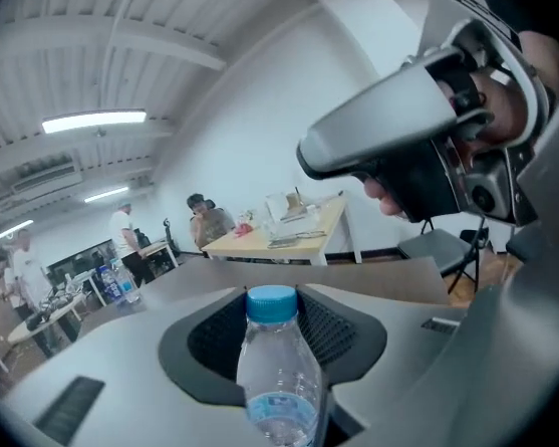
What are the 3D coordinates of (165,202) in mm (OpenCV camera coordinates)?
(-3528, -592, 3934)

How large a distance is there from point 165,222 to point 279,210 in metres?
3.230

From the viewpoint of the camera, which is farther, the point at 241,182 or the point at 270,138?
the point at 241,182

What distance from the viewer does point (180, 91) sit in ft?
5.430

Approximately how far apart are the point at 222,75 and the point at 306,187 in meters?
1.899

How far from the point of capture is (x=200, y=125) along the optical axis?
2053mm

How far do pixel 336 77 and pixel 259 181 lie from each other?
4.825 ft

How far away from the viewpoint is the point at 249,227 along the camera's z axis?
1213 mm

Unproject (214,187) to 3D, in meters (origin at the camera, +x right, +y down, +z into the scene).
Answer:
(-1.138, -0.621, 2.446)

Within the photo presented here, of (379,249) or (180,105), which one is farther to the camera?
(180,105)

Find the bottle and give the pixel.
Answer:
(277, 382)

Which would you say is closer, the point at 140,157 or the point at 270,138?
the point at 270,138

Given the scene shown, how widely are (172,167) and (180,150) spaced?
67.5 cm

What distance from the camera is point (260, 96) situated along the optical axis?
4.682ft

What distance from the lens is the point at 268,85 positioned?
52.17 inches

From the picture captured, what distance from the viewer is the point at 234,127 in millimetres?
1766

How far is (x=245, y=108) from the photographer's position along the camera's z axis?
5.187ft

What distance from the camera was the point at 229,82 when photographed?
59.12 inches
